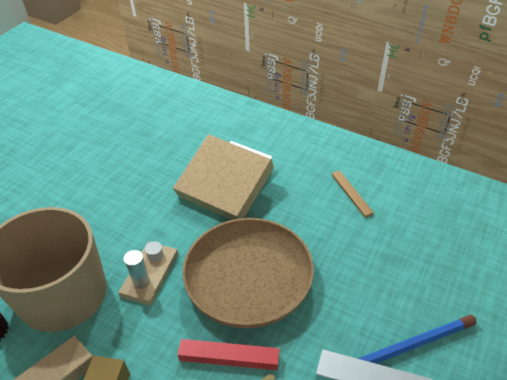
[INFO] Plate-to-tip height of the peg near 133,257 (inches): 1.6
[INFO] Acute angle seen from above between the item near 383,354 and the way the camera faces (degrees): 71
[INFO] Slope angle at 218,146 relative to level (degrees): 18
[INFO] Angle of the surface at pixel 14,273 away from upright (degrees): 5
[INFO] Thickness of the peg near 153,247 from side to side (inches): 0.7
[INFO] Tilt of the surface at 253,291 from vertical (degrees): 90
